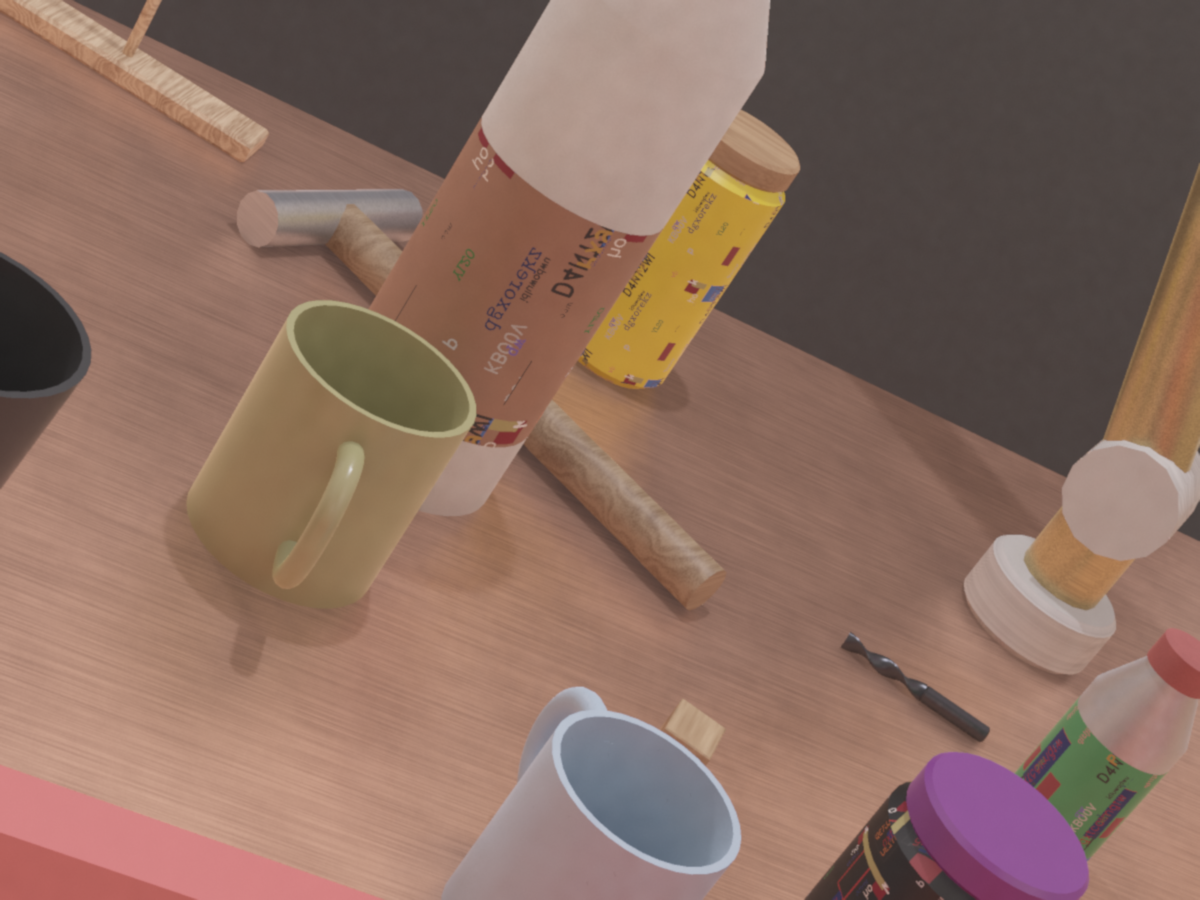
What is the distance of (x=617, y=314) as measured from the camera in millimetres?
1125

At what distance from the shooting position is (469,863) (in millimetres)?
741

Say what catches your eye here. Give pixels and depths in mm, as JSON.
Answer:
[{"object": "jar", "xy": [694, 256], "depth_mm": 1105}, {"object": "mug", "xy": [329, 454], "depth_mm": 808}]

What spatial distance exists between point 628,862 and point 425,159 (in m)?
0.902

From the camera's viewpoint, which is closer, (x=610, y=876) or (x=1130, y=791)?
(x=610, y=876)

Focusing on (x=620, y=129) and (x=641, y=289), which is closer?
(x=620, y=129)

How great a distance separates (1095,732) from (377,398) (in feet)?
1.117

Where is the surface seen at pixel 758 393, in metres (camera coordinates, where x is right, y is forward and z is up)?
(0.089, 1.239, 0.032)

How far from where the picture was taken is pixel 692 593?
0.985 metres

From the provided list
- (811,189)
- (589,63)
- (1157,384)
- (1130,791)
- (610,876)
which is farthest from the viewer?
(811,189)

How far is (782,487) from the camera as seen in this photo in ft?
3.799

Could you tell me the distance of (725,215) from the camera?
109.4cm

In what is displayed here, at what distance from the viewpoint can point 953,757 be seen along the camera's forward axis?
778mm

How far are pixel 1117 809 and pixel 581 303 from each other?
32.2 cm

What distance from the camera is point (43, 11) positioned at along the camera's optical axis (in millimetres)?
1109

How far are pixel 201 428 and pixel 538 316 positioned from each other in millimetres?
147

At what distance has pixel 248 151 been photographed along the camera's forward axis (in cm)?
111.6

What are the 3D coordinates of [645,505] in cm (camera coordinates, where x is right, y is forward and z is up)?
(2.1, 100.4, -2.5)
